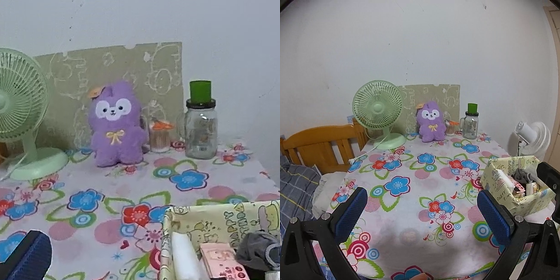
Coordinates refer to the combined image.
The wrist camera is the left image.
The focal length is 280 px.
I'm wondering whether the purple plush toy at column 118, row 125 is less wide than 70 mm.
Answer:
no
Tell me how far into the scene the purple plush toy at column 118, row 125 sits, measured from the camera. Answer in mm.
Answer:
669 mm
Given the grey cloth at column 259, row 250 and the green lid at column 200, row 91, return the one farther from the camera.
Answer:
the green lid
